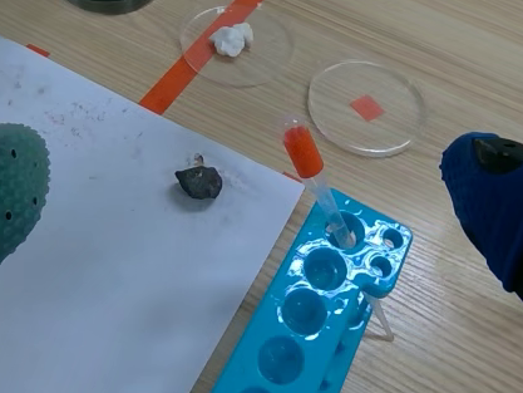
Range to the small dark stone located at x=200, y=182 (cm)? about 30.6 cm
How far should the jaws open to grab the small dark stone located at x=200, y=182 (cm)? about 2.6 cm
